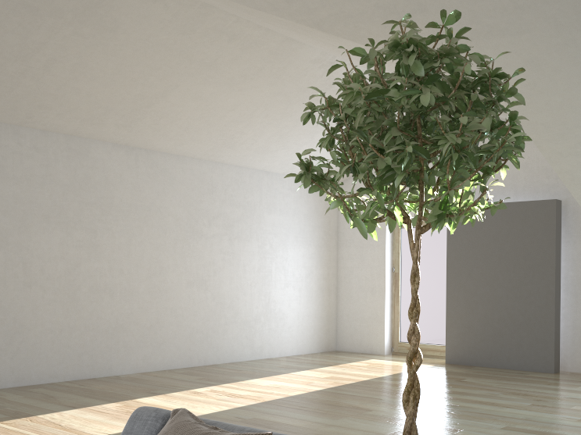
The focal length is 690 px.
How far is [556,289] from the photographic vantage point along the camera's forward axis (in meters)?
8.61

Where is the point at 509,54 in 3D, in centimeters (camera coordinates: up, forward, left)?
(124, 530, -167)

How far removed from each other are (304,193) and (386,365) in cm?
313

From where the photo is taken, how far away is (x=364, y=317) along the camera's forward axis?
11.0 meters

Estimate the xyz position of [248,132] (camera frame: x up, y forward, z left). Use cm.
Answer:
(108, 915, 53)

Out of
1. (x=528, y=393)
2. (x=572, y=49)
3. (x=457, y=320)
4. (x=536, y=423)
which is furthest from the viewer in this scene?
(x=457, y=320)

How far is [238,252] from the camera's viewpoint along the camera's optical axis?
390 inches

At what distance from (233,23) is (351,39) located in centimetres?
172

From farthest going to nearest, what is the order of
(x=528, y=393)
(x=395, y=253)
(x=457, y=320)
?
(x=395, y=253), (x=457, y=320), (x=528, y=393)

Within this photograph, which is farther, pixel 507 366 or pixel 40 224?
pixel 507 366

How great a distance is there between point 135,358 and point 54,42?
382 centimetres

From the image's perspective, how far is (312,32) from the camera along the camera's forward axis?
609 centimetres

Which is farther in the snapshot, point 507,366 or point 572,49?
point 507,366

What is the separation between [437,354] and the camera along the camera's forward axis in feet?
33.6

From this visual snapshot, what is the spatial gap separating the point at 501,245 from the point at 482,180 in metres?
7.29

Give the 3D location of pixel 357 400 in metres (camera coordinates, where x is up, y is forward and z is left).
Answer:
(-1.77, 6.59, -0.65)

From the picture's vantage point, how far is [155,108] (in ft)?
26.5

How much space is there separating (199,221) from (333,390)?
3317mm

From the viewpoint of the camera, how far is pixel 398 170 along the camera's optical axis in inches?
80.3

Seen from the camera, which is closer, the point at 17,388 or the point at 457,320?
the point at 17,388

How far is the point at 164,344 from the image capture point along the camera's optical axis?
350 inches

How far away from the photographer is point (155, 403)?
6474 mm

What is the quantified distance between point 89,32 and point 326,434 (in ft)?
13.7
